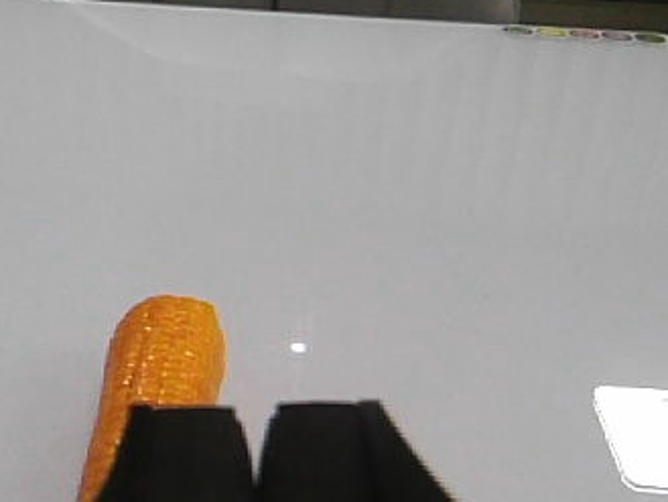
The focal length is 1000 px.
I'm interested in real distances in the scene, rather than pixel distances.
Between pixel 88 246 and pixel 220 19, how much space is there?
15.26 inches

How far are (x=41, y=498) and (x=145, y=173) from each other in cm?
25.9

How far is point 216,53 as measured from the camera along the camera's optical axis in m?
0.758

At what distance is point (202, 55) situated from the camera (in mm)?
750

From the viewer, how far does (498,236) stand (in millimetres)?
548

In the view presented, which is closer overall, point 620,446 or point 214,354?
point 214,354

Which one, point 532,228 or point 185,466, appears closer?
point 185,466

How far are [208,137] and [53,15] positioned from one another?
0.862 ft

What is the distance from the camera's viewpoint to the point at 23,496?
347mm

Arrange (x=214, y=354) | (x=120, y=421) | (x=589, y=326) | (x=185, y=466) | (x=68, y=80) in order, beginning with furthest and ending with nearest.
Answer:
(x=68, y=80) → (x=589, y=326) → (x=214, y=354) → (x=120, y=421) → (x=185, y=466)

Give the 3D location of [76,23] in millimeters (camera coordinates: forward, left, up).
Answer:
(787, 208, 184)

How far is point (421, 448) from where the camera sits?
1.292 feet

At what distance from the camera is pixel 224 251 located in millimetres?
505

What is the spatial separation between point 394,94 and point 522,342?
11.85 inches

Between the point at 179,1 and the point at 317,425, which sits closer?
the point at 317,425

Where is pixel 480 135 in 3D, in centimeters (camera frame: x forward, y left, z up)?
(66.9, -9.6, 7.7)

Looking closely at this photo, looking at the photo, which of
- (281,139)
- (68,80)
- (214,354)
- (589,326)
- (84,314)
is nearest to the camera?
(214,354)

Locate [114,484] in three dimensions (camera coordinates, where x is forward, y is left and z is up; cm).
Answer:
(10.1, 2.2, -2.4)

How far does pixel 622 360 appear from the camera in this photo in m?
0.460

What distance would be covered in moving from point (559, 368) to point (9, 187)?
0.303 metres

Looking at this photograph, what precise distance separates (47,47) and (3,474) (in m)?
0.458

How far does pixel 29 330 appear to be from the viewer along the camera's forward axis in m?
0.430

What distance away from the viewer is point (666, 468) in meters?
0.401
